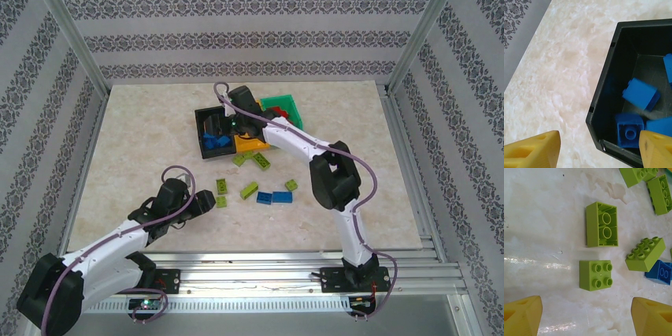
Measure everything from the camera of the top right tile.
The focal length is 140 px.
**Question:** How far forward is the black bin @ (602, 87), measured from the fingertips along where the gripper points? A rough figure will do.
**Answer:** 9 centimeters along the approach axis.

